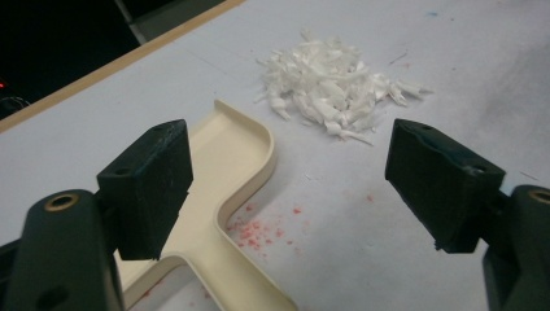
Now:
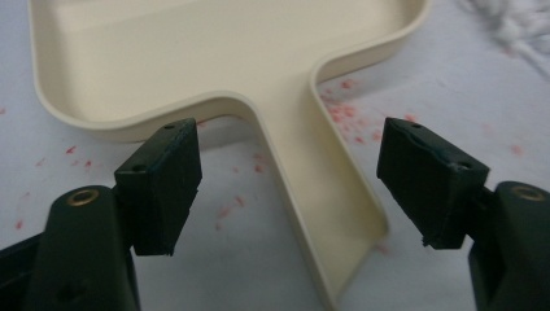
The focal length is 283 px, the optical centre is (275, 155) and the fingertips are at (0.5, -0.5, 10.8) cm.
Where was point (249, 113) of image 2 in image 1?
[184, 261]
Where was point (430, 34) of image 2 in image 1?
[291, 150]
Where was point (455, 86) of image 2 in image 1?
[318, 175]
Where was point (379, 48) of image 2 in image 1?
[261, 173]
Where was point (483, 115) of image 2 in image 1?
[341, 186]
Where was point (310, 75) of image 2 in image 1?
[214, 220]
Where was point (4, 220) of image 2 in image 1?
out of view
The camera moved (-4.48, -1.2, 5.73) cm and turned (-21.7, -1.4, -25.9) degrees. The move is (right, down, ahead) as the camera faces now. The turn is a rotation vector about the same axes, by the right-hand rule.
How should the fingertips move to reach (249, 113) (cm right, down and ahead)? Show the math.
In image 1: (184, 261)
Lens distortion: small
Without the rotation = (184, 261) rotated by (21.7, 1.4, 25.9) degrees = (183, 107)
Parallax in x = 183 - 249 = -66 px
Pixels from centre = 183 - 275 = -92 px
Depth = (focal length * move right - pixels from centre * move ahead) / parallax = (283 * (-4.48) - (-92) * 5.73) / (-66) = (-1267.84 - (-527.16)) / (-66) = -740.68 / (-66) = 11.2 cm
Right of the camera = (x - centre x) * depth / focal length = (249 - 275) * 11.2 / 283 = -1.0 cm
Down from the camera = (y - centre y) * depth / focal length = (113 - 155) * 11.2 / 283 = -1.7 cm
Offset = (right, down, depth) - fingertips = (-1.0, -1.7, 11.2) - (0.5, -0.5, 10.8) = (-1.5, -1.2, 0.4) cm
If I closed now, would that point be between the fingertips? maybe
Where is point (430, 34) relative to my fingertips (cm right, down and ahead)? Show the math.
In image 1: (291, 150)
Lens distortion: small
Without the rotation = (291, 150) rotated by (21.7, 1.4, 25.9) degrees = (325, 51)
Parallax in x = 325 - 430 = -105 px
Pixels from centre = 325 - 275 = 50 px
Depth = (focal length * move right - pixels from centre * move ahead) / parallax = (283 * (-4.48) - 50 * 5.73) / (-105) = (-1267.84 - 286.5) / (-105) = -1554.34 / (-105) = 14.8 cm
Right of the camera ~ 8.2 cm
Down from the camera ~ -6.5 cm
Offset = (right, down, depth) - fingertips = (8.2, -6.5, 14.8) - (0.5, -0.5, 10.8) = (7.7, -6.0, 4.0) cm
If I closed now, would that point be between the fingertips? no
